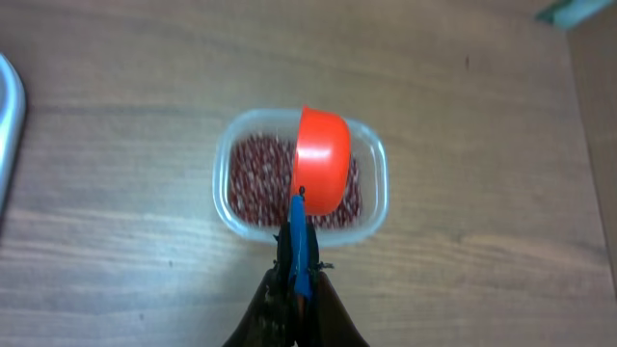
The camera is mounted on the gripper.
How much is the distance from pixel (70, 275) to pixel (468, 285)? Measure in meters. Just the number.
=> 0.422
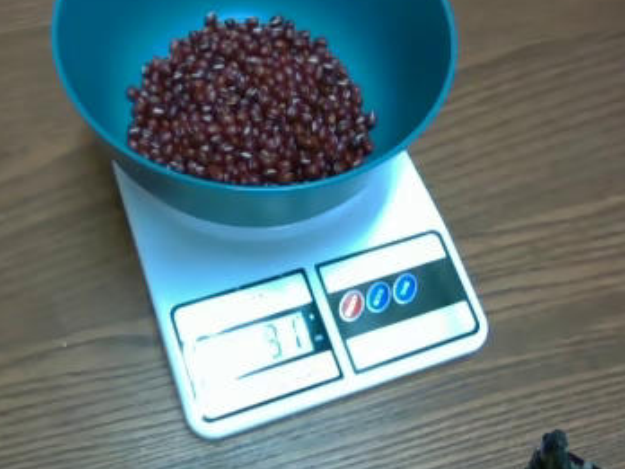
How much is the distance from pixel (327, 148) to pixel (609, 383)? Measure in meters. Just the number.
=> 0.184
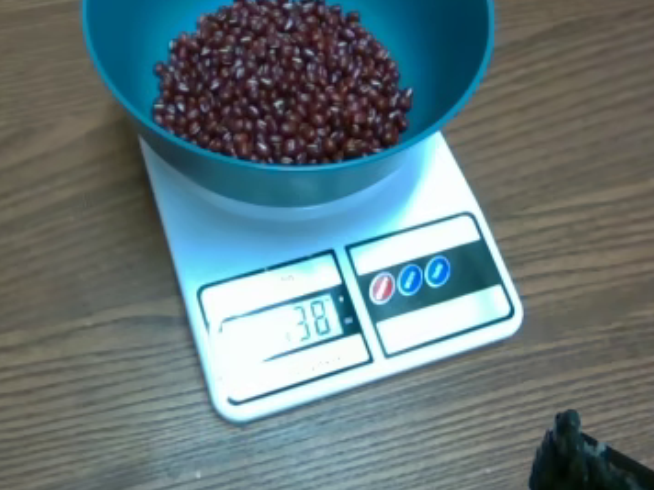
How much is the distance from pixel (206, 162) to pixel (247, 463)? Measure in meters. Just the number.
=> 0.135
